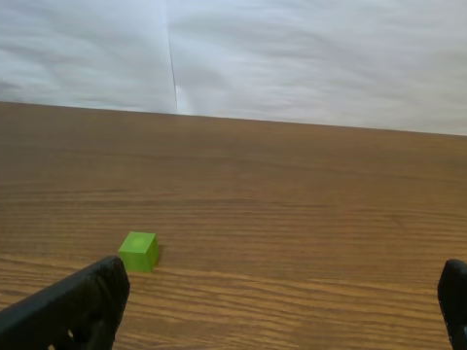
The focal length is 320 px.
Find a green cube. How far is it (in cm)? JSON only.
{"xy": [139, 247], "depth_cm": 30.5}
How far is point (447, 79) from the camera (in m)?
0.58
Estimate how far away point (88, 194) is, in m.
0.41
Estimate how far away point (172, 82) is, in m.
0.61
